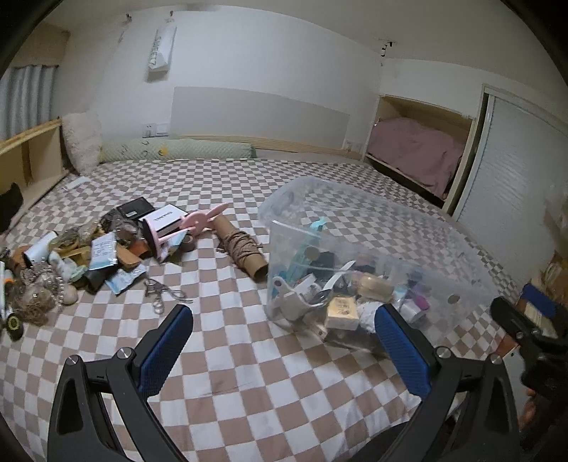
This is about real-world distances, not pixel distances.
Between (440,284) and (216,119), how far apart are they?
1279 mm

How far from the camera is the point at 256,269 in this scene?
0.43 metres

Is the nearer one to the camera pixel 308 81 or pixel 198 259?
pixel 198 259

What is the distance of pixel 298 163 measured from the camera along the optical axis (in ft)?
3.98

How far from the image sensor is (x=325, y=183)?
0.44 m

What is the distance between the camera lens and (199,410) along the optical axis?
0.21 metres

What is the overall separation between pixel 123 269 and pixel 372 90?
69.05 inches

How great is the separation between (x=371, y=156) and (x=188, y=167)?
1284 mm

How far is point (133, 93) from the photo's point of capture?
2.550ft

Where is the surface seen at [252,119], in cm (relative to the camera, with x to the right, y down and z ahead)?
(-17.3, -73.8, 113.9)

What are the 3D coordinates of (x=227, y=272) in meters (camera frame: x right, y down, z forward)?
(-0.114, 0.059, 0.446)

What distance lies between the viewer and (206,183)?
31.94 inches

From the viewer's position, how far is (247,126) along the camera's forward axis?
1.16 meters

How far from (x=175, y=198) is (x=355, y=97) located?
1354 mm

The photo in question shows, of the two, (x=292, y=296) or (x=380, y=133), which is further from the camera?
(x=380, y=133)

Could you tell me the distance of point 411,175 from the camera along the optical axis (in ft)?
3.79

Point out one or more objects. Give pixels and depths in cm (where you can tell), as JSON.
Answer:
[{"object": "green bolster", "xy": [178, 151], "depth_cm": 98.4}, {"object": "wooden shelf", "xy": [32, 156]}, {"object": "fluffy pillow", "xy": [82, 140]}, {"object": "slatted sliding door", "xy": [515, 171]}, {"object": "pink rabbit stand", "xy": [185, 231], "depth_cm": 45.5}, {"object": "white box", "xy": [165, 219], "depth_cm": 48.9}]

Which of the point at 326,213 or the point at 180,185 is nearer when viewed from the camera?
the point at 326,213
